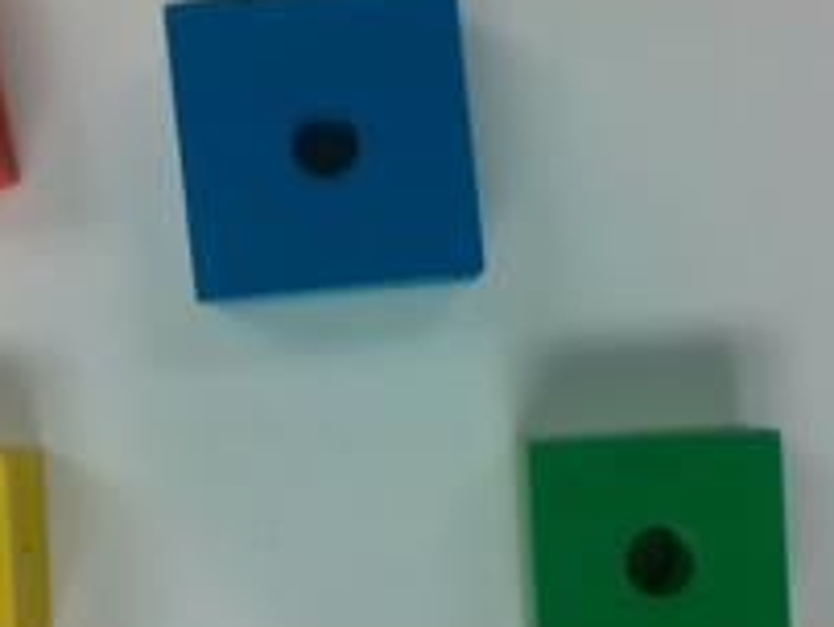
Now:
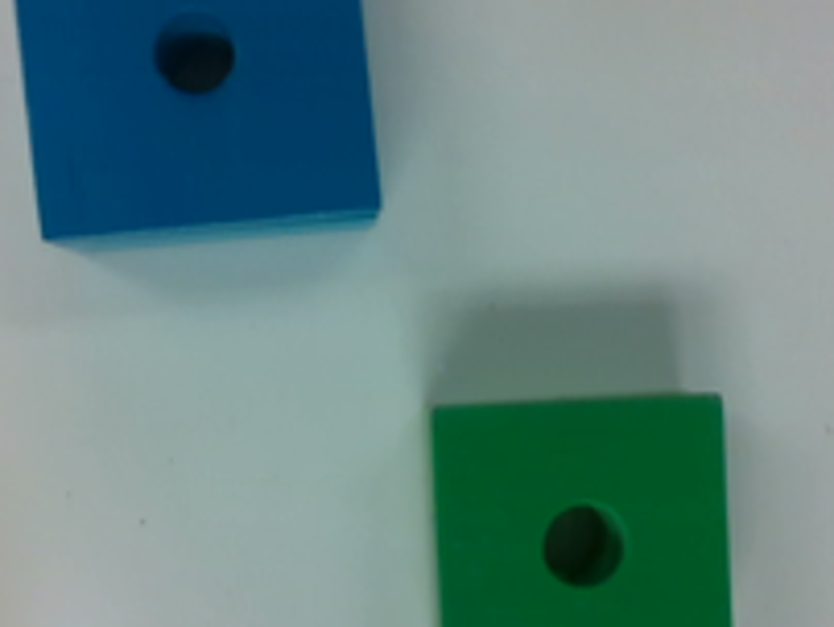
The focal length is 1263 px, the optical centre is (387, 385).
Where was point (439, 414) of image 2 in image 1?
[535, 448]
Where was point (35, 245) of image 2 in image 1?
[186, 304]
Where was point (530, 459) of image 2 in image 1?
[615, 487]
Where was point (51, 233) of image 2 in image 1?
[204, 295]
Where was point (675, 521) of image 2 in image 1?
[740, 540]
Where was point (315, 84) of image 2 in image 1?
[429, 166]
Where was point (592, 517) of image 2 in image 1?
[666, 536]
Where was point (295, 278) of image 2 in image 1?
[403, 327]
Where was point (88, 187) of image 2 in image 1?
[236, 257]
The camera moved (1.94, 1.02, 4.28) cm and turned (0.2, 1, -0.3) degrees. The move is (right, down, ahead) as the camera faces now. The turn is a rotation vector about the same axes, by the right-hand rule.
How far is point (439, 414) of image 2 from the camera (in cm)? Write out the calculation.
Same point in image 1: (535, 448)
Lens distortion: small
Without the rotation = (535, 448) rotated by (-0.2, -1, 0.3) degrees = (512, 453)
Disparity in x = 512 - 439 = 73 px
Pixels from centre = 512 - 387 = 125 px
Depth = (focal length · move right - pixels from centre · move ahead) / disparity = (1263 · 1.94 - 125 · 4.28) / 73 = (2450.22 - 535) / 73 = 1915.22 / 73 = 26.2 cm
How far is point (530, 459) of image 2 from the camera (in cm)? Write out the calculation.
Same point in image 1: (615, 487)
Lens distortion: small
Without the rotation = (615, 487) rotated by (-0.2, -1, 0.3) degrees = (592, 492)
Disparity in x = 592 - 530 = 62 px
Pixels from centre = 592 - 387 = 205 px
Depth = (focal length · move right - pixels from centre · move ahead) / disparity = (1263 · 1.94 - 205 · 4.28) / 62 = (2450.22 - 877.4) / 62 = 1572.82 / 62 = 25.4 cm
